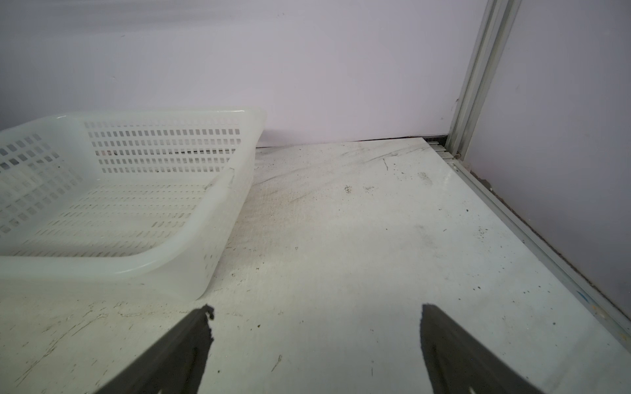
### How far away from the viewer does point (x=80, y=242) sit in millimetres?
271 mm

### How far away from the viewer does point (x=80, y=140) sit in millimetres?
340 mm

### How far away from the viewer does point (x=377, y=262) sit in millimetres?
243 mm

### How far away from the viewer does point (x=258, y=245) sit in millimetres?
263 mm

